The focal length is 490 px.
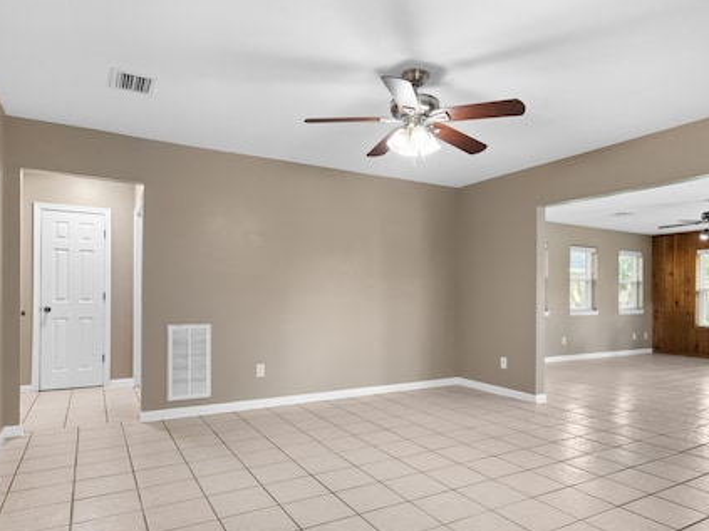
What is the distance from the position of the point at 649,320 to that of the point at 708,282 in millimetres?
1305

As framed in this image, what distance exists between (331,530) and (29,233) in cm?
523

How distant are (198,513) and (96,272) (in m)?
4.33

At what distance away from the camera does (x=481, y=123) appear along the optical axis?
392cm

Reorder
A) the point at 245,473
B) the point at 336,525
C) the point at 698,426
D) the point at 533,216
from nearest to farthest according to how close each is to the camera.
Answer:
the point at 336,525, the point at 245,473, the point at 698,426, the point at 533,216

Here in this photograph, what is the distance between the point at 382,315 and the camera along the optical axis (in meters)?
5.71

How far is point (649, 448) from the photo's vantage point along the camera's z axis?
3555 millimetres

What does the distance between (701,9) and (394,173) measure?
354 centimetres

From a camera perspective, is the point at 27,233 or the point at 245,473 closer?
the point at 245,473

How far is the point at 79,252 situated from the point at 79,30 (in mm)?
3789

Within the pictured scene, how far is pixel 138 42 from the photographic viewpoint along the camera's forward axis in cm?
293

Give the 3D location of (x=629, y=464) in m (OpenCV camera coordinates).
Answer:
(1.92, 1.39, 3.19)

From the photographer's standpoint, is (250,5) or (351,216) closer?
(250,5)

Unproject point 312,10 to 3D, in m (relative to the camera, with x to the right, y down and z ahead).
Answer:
(-0.19, -1.24, 2.51)

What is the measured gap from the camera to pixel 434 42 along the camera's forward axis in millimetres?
2747

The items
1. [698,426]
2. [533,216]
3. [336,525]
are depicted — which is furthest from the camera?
[533,216]

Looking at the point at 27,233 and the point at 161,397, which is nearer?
the point at 161,397

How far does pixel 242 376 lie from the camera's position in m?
4.88

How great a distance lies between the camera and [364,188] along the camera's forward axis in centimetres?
567

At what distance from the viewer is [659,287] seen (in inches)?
383

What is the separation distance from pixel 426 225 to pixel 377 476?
363 centimetres

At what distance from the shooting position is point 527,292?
5.25 metres

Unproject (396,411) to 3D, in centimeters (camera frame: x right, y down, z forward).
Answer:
(43, 146, 475)
